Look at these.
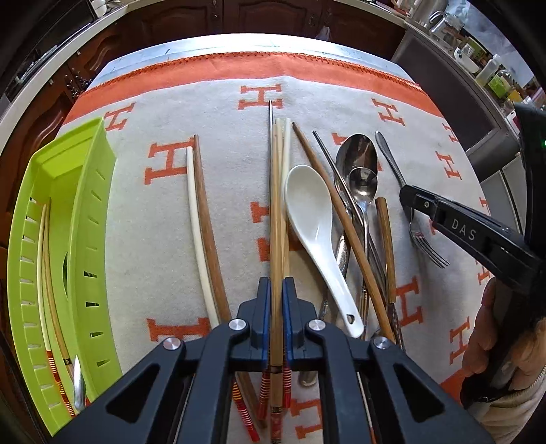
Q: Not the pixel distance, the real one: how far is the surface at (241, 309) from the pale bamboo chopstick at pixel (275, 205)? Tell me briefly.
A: About 7.7 cm, straight-line.
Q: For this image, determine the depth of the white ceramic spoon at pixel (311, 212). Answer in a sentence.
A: It's about 14.4 cm away.
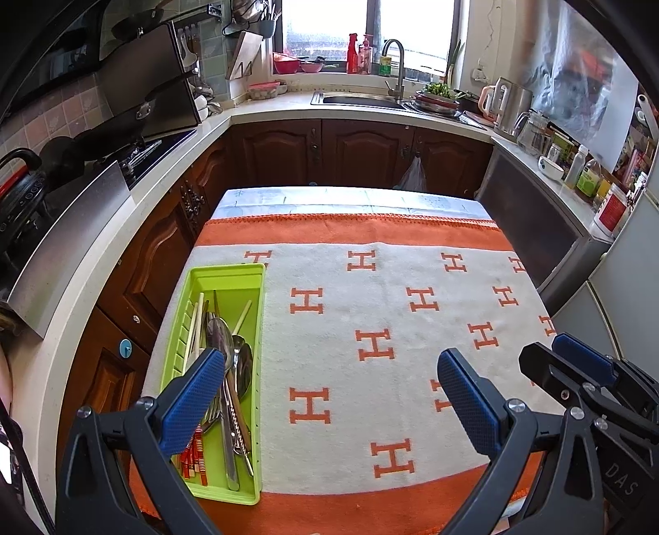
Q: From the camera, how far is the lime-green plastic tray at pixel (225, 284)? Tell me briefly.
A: Estimated at 35.6 cm.
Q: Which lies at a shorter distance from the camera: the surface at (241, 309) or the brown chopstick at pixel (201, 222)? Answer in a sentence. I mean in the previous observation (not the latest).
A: The surface at (241, 309) is the nearer one.
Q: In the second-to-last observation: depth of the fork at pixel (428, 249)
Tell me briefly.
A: 16.1 cm, roughly.
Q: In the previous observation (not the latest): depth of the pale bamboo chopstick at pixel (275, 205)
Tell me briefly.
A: Somewhere near 14.4 cm.
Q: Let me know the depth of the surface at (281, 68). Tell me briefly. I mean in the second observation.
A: Roughly 101.1 cm from the viewpoint.
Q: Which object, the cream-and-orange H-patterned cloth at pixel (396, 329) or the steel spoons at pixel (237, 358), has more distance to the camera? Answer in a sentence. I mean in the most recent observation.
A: The cream-and-orange H-patterned cloth is the farther one.
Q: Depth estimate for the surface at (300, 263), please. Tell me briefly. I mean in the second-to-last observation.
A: 14.2 cm.
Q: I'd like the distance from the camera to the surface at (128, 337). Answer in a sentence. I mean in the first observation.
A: I'd say 11.1 cm.
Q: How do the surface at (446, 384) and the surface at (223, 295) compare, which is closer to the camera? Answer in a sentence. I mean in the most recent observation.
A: It looks like the surface at (446, 384) is nearer.
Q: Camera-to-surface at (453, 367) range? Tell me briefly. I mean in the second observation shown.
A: Depth: 9.2 cm.
